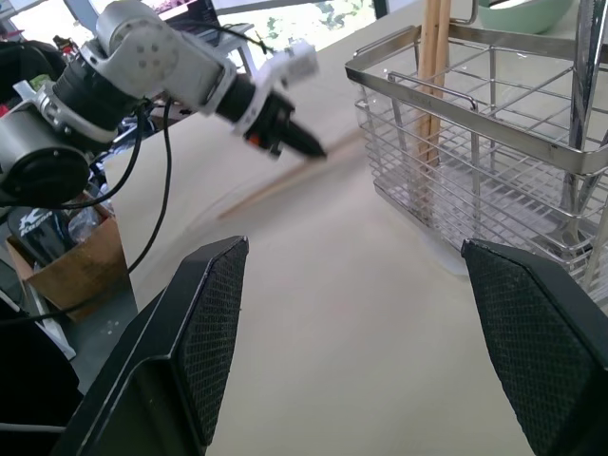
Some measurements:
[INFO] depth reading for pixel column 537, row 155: 6.5 inches
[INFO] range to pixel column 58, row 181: 12.5 inches
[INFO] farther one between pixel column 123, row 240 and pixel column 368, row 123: pixel column 123, row 240
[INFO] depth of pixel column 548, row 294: 2.6 inches
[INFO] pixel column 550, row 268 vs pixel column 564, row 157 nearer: pixel column 550, row 268
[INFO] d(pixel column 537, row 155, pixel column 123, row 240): 17.4 inches
